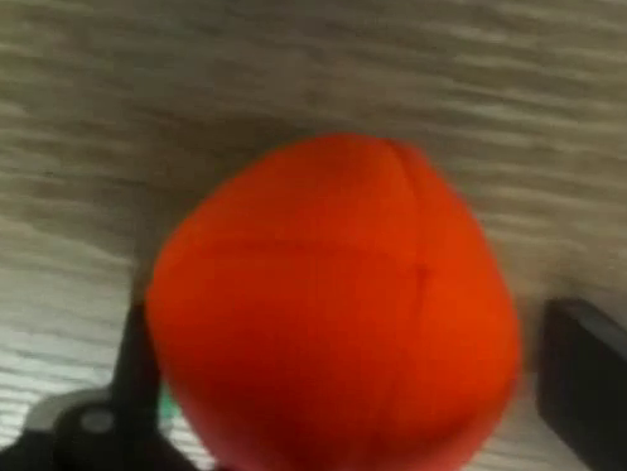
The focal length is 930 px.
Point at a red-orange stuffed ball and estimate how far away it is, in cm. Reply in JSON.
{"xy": [342, 312], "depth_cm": 11.9}
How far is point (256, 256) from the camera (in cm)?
12.3
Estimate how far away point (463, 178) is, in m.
0.150
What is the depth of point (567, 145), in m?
0.146
